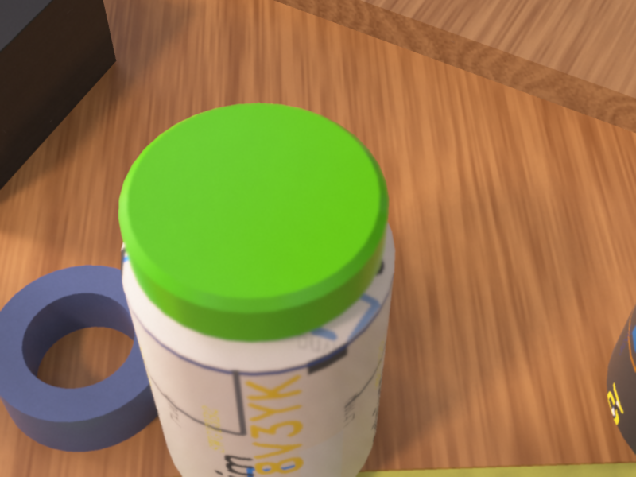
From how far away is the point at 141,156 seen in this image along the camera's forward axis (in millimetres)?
208

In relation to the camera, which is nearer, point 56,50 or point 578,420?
point 578,420

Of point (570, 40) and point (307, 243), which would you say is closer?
point (307, 243)

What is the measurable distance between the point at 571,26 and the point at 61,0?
18.5cm

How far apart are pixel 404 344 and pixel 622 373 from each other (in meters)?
0.066

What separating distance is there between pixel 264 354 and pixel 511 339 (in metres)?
0.127

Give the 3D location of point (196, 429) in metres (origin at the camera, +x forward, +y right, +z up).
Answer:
(0.229, -0.028, -0.045)

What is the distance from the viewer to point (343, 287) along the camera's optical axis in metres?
0.191

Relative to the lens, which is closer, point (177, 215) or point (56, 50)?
point (177, 215)

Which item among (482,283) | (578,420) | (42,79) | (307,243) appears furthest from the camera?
(42,79)

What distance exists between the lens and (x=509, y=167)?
34.6cm

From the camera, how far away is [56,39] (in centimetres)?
33.6

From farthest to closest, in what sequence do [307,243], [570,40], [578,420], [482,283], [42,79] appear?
1. [570,40]
2. [42,79]
3. [482,283]
4. [578,420]
5. [307,243]

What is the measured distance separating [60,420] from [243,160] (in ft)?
0.339

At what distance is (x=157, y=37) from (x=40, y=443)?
174mm

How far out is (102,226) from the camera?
0.329 metres

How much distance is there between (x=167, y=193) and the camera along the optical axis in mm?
201

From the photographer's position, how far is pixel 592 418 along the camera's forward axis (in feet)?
0.942

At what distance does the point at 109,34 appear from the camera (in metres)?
0.366

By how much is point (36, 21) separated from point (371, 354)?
0.175 metres

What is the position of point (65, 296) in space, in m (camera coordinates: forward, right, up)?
(0.290, -0.075, -0.017)

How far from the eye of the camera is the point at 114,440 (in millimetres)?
279

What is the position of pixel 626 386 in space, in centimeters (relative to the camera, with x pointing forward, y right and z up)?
(26.9, 8.5, -4.1)
